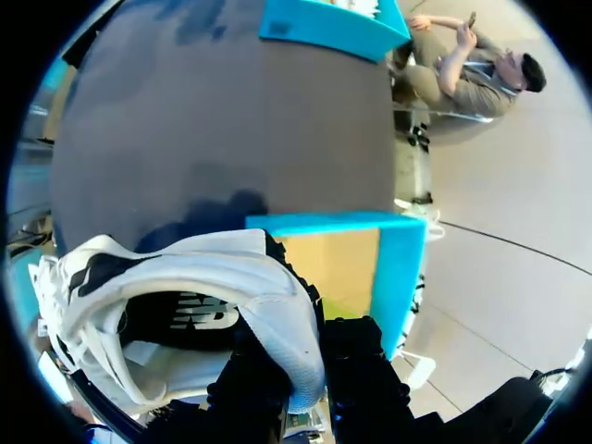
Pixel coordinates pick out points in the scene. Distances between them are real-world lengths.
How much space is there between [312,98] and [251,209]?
256 mm

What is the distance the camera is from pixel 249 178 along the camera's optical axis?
1.101 feet

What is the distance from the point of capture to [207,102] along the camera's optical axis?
27.5 centimetres

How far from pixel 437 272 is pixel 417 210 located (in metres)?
0.608

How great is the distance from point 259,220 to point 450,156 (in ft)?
4.802

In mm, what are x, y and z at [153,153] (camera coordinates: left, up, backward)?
(297, 141, -262)

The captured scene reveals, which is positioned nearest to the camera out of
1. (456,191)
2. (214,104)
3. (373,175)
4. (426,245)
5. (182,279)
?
(182,279)

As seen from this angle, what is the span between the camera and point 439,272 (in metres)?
1.399

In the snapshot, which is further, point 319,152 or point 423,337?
point 423,337

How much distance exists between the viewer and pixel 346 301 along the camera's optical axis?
17.96 inches

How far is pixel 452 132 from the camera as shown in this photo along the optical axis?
100.0 cm

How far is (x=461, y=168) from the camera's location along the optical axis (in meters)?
1.028

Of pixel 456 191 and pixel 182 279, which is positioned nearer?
pixel 182 279

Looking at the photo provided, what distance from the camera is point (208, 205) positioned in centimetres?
32.2

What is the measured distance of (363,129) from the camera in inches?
15.06

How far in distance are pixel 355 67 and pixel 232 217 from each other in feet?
1.468

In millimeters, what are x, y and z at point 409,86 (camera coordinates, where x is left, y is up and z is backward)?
(-475, 669, -652)

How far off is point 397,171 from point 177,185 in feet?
4.829

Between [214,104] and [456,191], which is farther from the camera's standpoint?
[456,191]

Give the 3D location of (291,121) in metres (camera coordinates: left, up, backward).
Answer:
(0.033, 0.203, -0.335)

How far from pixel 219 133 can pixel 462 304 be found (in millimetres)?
1830

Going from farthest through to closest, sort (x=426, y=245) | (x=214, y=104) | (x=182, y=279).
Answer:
(x=426, y=245), (x=214, y=104), (x=182, y=279)

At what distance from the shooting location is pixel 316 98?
0.337m
